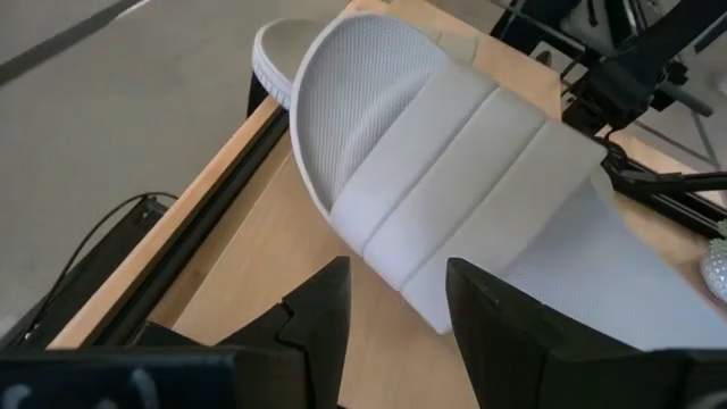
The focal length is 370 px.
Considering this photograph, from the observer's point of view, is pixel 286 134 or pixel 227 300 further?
pixel 286 134

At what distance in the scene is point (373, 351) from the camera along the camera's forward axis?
0.553 ft

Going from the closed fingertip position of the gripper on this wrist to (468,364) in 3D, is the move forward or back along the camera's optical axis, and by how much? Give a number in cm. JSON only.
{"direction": "back", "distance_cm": 2.0}

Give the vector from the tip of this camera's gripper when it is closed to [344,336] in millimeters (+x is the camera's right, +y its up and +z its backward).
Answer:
(-16, -13, 18)

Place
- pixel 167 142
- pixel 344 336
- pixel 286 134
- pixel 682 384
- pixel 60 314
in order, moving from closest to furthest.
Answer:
pixel 682 384
pixel 344 336
pixel 286 134
pixel 60 314
pixel 167 142

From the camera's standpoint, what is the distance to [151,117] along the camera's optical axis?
4.421 ft

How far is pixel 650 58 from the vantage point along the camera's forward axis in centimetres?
42.8

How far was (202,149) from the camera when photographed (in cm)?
134.3

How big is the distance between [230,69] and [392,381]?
5.565ft

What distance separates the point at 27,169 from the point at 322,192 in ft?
4.525

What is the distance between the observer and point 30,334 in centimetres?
51.5

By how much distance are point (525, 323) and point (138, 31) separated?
1.956 metres

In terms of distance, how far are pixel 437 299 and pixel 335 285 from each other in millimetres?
75

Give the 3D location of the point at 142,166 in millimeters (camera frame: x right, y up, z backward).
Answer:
(-756, 140, -1233)

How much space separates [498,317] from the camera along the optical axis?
0.073 m

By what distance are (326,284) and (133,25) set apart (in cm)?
195.3

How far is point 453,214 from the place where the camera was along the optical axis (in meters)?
0.152

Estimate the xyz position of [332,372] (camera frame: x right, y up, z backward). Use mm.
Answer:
(-7, -34, -77)

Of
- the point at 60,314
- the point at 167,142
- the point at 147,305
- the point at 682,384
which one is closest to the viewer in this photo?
the point at 682,384

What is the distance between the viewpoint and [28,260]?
98.3cm

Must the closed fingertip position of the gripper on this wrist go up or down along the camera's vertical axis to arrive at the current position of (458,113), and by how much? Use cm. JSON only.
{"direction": "up", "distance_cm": 5.9}

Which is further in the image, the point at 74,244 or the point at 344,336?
the point at 74,244

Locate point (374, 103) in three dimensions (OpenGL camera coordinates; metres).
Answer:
(0.004, 0.050, -0.178)

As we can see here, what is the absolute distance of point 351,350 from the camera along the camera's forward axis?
166 millimetres

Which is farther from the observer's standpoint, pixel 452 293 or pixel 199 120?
pixel 199 120

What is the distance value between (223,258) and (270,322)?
0.385ft

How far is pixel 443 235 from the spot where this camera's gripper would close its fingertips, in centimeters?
4.7
